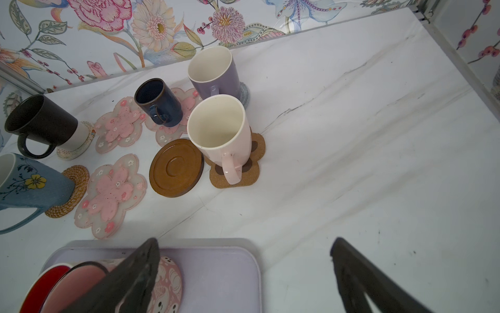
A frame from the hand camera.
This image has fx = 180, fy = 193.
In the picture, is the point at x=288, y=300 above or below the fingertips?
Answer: below
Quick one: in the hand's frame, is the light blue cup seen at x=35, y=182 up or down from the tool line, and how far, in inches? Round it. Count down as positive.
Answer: 4
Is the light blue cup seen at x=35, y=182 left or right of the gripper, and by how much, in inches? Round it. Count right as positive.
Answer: -14
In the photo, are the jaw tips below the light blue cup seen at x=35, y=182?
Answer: yes
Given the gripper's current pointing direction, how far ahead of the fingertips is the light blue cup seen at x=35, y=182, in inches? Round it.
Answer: 7
